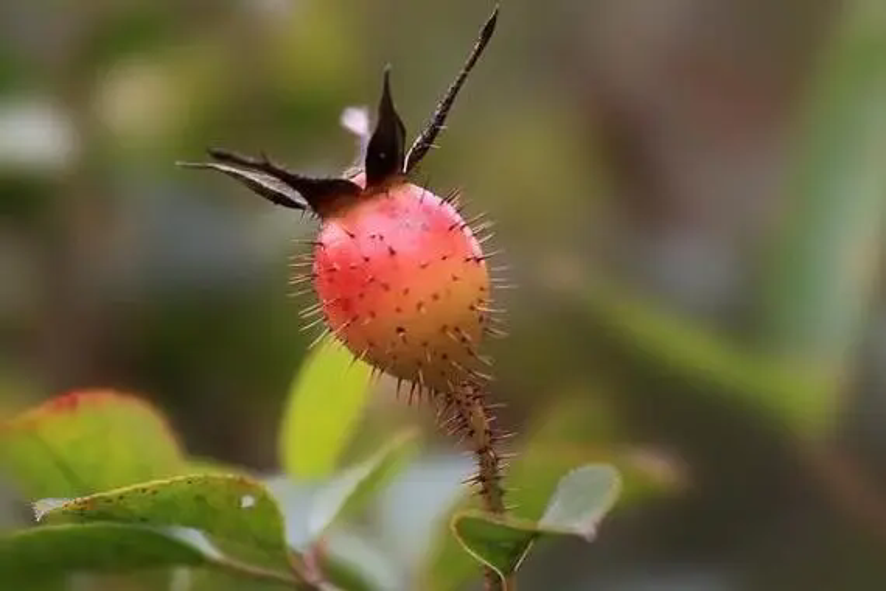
What depth would a depth sensor at the camera report for the dark brown sepal seen at (282, 182)?

Approx. 0.167 m.

Report the depth value at the green leaf seen at (190, 509).

Approx. 0.177 m.

How far away from the viewer does the surface at (462, 279) sit?

Approx. 0.166 m.

Where along the depth axis is the spiny fruit, counting from the camera?

Approx. 0.164 m.

Give me the direct distance from the green leaf seen at (190, 509) to the spiny fruit seen at (390, 252).

Approx. 0.027 m.

Camera distance of the surface at (456, 296)?

Approx. 0.165 m.

Tell me the distance from the viewpoint to the surface at (390, 173).

Approx. 0.166 m.

